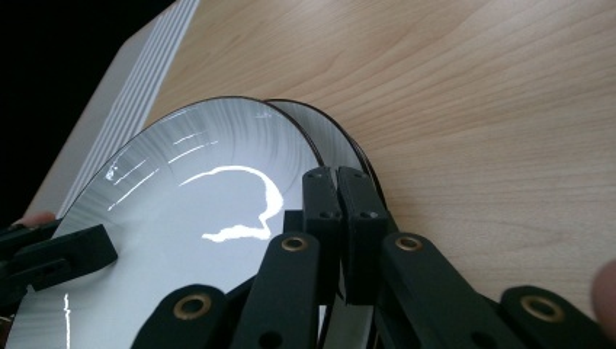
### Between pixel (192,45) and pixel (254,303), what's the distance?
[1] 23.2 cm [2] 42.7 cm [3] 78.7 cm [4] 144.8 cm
[2] 42.7 cm

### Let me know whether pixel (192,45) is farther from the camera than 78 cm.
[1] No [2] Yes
[1] No

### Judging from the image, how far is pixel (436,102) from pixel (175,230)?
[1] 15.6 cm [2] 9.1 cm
[1] 15.6 cm

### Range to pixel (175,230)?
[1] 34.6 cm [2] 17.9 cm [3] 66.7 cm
[2] 17.9 cm

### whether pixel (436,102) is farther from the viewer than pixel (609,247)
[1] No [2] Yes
[2] Yes

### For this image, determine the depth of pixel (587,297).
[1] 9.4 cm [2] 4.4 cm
[1] 9.4 cm

